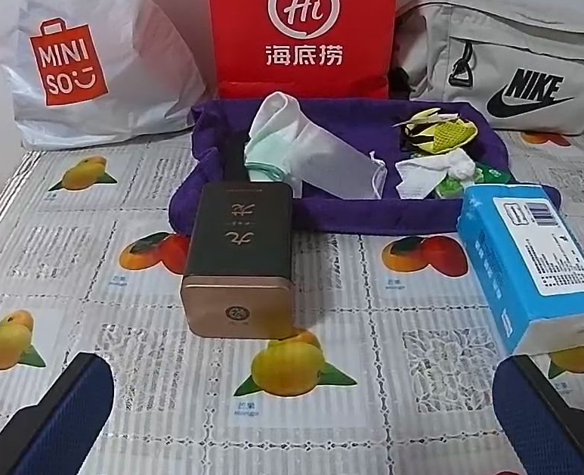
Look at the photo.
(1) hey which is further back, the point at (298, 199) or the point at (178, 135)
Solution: the point at (178, 135)
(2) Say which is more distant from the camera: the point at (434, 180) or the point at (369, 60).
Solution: the point at (369, 60)
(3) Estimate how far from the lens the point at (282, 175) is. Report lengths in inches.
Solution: 17.4 in
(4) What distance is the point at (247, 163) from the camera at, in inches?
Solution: 17.9 in
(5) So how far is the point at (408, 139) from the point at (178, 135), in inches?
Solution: 11.3 in
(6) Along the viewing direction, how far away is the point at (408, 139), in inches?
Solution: 19.9 in
